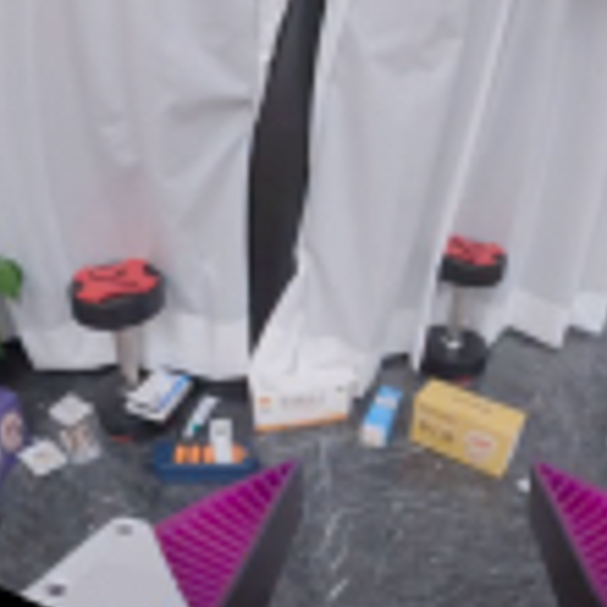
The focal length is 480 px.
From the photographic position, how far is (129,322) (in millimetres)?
696

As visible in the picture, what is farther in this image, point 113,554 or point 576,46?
point 576,46

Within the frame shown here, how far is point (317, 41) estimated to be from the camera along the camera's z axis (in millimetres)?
640

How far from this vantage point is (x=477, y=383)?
95.1cm

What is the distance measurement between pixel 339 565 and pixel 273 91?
66.5 centimetres

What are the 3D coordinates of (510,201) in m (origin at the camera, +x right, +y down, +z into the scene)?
(0.408, -0.207, 0.888)

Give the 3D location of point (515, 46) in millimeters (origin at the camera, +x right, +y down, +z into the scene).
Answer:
(372, -484, 745)

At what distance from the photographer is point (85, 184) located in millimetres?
675

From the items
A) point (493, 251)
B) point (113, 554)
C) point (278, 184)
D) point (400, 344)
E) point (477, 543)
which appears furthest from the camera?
point (400, 344)

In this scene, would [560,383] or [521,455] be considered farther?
[560,383]

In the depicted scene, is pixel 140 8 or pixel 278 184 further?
pixel 278 184

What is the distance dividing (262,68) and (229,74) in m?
0.057

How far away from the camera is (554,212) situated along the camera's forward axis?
940 mm

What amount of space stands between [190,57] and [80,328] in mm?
534

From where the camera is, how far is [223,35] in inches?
22.18

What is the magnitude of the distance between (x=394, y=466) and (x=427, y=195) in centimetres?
44.9

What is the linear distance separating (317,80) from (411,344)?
1.898 feet

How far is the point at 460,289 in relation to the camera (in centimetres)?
94.8

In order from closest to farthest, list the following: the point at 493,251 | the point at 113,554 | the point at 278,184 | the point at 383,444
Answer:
1. the point at 113,554
2. the point at 278,184
3. the point at 383,444
4. the point at 493,251

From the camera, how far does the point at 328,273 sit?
783 millimetres

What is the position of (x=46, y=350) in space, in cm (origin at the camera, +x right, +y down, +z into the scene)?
(-51.2, 9.3, 84.1)

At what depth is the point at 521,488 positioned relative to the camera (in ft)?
2.234

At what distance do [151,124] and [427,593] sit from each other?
699 millimetres
